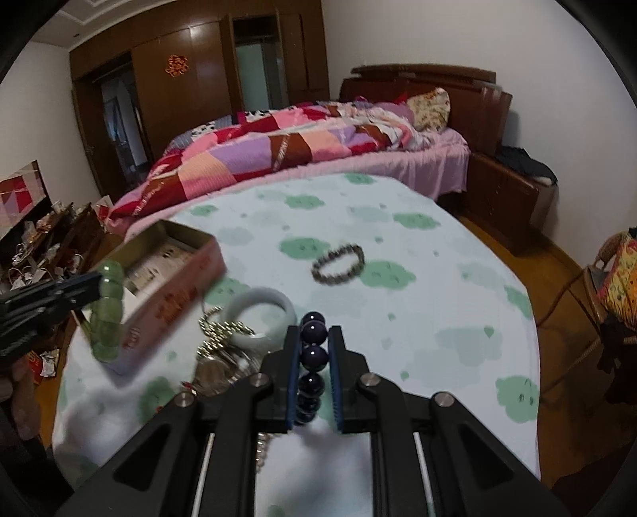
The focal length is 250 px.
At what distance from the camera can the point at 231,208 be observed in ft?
1.351

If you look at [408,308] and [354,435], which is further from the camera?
[408,308]

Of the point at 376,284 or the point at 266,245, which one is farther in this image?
the point at 266,245

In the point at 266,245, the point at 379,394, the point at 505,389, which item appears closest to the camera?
the point at 379,394

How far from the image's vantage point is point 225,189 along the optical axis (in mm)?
873

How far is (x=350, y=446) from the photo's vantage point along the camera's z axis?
13.7 centimetres

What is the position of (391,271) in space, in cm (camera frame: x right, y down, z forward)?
(8.9, 0.0, 26.3)

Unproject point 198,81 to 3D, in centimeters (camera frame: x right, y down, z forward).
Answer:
(-143.1, -240.8, 213.7)

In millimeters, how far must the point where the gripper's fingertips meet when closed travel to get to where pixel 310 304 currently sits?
116

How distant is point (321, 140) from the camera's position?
39.78 inches

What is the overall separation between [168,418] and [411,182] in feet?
4.248

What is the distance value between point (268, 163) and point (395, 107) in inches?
43.01

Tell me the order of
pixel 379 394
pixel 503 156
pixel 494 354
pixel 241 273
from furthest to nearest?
1. pixel 503 156
2. pixel 241 273
3. pixel 494 354
4. pixel 379 394

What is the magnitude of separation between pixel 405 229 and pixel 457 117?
5.163 ft

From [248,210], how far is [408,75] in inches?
84.56

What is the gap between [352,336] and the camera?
0.694 ft

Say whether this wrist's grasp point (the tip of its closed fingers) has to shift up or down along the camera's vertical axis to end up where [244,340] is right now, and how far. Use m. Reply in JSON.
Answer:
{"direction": "down", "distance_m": 0.022}

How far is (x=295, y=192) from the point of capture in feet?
1.399

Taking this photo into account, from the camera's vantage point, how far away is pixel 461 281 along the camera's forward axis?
0.767 ft

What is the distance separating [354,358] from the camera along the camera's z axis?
0.095 metres

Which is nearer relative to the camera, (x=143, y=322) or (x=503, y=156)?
(x=143, y=322)

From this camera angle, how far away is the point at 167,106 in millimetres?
2164

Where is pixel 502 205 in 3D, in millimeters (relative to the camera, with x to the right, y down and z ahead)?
(1112, -385, 1056)

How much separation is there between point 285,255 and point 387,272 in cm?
12.7

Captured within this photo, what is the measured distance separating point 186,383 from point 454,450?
0.208 m

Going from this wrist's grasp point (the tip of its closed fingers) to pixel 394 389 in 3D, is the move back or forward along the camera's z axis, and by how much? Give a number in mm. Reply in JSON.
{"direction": "back", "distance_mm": 57}

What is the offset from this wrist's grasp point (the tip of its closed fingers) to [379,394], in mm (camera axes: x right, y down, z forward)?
(21, 4, -59)
